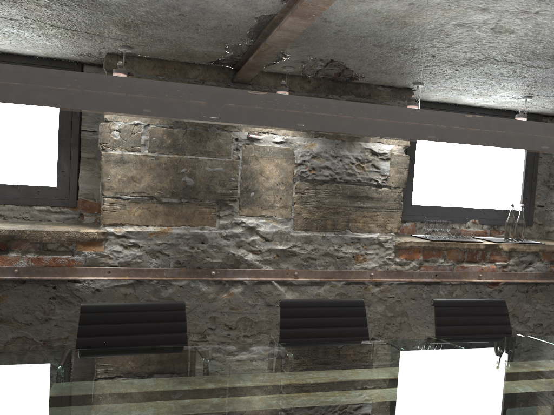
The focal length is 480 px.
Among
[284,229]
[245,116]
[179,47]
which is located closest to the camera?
[245,116]

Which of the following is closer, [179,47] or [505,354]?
[505,354]

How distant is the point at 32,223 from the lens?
3.08m

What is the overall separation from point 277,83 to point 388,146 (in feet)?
2.96

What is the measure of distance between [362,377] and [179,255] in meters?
1.58

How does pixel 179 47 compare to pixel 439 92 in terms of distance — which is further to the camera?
pixel 439 92

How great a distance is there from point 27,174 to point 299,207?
5.97 feet

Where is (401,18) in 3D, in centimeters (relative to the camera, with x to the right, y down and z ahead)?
(51, -79, 199)

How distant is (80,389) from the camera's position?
1608 millimetres

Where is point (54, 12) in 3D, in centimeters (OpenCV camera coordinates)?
(-101, -89, 219)

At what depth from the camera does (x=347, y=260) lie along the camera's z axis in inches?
132

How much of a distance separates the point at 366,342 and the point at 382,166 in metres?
1.48

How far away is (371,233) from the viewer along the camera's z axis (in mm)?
3401

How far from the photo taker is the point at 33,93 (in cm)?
142

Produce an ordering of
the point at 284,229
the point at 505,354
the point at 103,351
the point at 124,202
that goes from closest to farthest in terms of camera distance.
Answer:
the point at 103,351
the point at 505,354
the point at 124,202
the point at 284,229

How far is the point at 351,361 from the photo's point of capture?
2018 mm

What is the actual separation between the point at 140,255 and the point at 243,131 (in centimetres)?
103

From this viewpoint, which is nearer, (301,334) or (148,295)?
(301,334)

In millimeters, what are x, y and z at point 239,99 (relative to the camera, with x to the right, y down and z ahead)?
(-123, -355, 1572)

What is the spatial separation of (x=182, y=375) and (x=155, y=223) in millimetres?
1420

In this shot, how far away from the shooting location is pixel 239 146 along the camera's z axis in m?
3.12

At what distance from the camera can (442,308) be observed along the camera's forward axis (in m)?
2.67

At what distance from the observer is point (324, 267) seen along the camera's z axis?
10.9 ft
